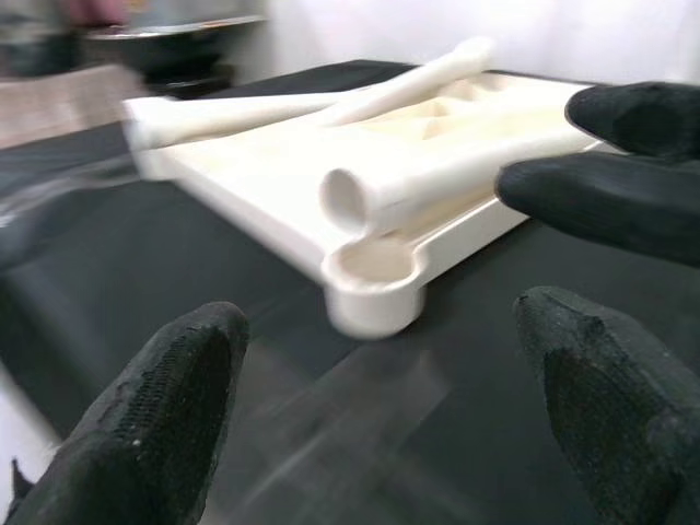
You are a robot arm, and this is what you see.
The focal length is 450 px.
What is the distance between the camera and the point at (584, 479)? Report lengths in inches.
Depth: 2.9 in.
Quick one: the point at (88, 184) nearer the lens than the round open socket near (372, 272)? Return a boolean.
false
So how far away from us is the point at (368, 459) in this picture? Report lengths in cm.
Estimated at 18.6 cm.
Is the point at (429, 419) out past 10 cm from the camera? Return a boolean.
true
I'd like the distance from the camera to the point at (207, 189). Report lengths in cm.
Maybe 41.1 cm.
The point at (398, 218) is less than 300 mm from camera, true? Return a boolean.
true
